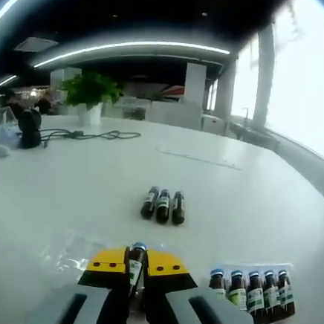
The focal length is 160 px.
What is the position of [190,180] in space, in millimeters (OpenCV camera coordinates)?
(65, 42, 349)

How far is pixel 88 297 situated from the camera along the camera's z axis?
0.133 ft

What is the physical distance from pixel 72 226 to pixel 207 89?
569.6 centimetres

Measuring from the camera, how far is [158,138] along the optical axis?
67.9cm

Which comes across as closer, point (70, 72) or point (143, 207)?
point (143, 207)

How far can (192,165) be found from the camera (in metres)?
0.43

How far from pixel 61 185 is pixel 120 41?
4.57 meters

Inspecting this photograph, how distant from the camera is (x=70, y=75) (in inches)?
168.20

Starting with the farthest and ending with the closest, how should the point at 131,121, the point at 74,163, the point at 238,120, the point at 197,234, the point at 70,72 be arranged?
the point at 70,72 → the point at 238,120 → the point at 131,121 → the point at 74,163 → the point at 197,234

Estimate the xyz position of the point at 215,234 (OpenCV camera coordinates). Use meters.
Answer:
(0.082, 0.103, 0.203)

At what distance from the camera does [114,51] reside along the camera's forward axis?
12.382ft

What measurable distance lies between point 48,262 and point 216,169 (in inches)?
17.45

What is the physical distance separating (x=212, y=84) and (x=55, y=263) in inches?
230.66

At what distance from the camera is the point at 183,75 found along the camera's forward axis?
4714 mm

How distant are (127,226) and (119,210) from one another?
0.04m

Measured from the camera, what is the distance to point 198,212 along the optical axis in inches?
9.76

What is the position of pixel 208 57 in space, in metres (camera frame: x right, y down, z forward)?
(1.510, -3.147, 3.837)

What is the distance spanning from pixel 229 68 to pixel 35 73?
6.60 metres

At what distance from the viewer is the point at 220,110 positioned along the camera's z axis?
15.101 feet

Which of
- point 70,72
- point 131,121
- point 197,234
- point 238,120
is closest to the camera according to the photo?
point 197,234

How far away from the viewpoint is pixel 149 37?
3.12m

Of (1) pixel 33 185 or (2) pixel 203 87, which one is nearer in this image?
(1) pixel 33 185

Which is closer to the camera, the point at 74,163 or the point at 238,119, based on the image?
the point at 74,163
